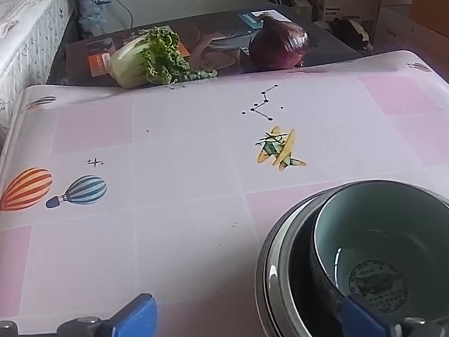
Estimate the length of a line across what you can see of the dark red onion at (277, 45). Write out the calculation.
Actual size ≈ 9.1 cm
Edges: (251, 39), (306, 53)
Size in pixels = √((306 − 251)² + (53 − 39)²) = 57 px
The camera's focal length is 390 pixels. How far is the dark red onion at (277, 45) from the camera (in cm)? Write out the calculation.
Distance from the camera = focal length × actual size / size in pixels = 390 × 9.1 / 57 = 62.3 cm
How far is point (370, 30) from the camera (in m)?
1.567
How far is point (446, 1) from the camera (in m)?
0.848
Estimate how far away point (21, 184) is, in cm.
36.9
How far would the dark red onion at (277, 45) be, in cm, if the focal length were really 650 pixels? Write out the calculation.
Distance from the camera = focal length × actual size / size in pixels = 650 × 9.1 / 57 = 103.8 cm
